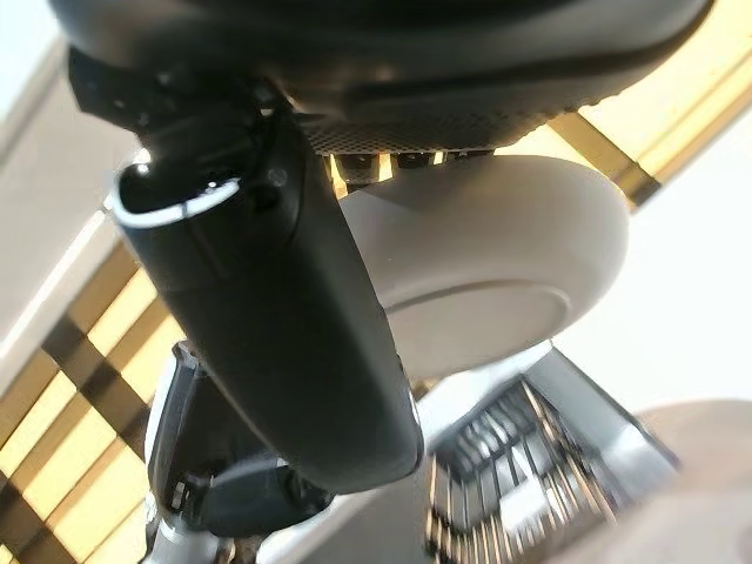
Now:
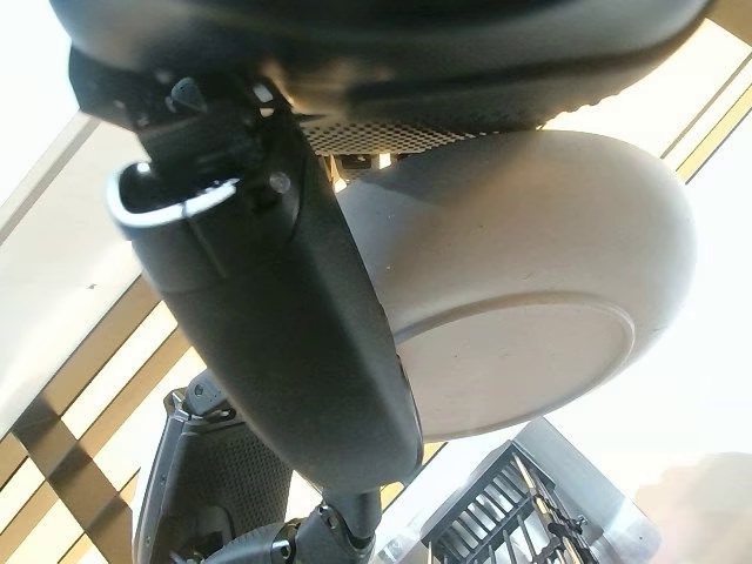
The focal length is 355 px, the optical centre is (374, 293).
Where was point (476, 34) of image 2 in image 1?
on the gripper
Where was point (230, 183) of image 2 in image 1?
on the gripper
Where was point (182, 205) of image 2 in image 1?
on the gripper
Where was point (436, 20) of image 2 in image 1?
on the gripper
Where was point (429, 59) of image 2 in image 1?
on the gripper
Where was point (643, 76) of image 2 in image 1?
on the gripper
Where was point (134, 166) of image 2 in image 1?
on the gripper
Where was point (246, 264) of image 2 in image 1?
on the gripper
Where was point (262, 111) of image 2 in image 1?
on the gripper
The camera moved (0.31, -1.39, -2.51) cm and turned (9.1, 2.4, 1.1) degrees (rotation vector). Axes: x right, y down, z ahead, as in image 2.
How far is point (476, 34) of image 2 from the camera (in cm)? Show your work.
Match in image 1: it moves with the camera, so can't triangulate
Depth ≈ 4.6 cm
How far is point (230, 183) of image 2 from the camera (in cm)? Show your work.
Match in image 1: it moves with the camera, so can't triangulate
Depth ≈ 4.9 cm
